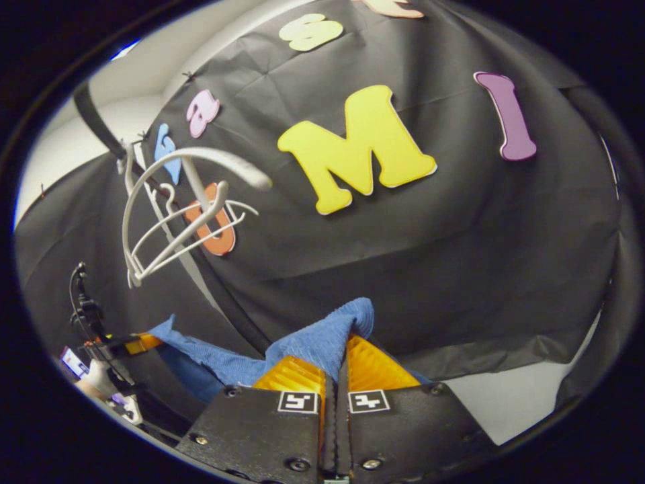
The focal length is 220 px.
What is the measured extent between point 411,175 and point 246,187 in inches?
19.79

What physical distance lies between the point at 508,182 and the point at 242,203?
798 mm

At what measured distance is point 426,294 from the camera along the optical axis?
0.585 metres

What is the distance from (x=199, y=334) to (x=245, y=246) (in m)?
0.706

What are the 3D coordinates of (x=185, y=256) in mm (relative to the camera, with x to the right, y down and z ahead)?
(-664, 74, 883)

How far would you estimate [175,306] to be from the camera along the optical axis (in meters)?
0.888

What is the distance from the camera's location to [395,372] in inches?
3.07

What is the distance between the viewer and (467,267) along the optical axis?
1.641ft

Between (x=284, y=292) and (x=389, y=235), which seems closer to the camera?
(x=389, y=235)

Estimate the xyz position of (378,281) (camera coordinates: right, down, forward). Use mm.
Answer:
(168, 137, 618)

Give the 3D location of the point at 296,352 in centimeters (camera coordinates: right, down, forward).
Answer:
(-1.5, 6.9, 10.3)

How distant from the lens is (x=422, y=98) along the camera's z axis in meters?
0.349

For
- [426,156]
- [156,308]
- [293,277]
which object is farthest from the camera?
[156,308]

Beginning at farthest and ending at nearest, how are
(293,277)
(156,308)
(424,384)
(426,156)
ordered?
(156,308), (293,277), (426,156), (424,384)

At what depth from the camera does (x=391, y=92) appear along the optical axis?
366 millimetres

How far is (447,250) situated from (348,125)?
442 millimetres

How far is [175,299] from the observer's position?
2.875ft

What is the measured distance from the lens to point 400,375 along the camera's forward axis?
2.94 inches

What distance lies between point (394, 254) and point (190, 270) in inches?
35.64

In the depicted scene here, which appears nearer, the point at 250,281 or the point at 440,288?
the point at 440,288

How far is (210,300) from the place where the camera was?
921 millimetres

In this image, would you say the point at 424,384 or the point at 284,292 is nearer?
the point at 424,384

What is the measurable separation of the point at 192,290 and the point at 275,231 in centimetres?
59.1
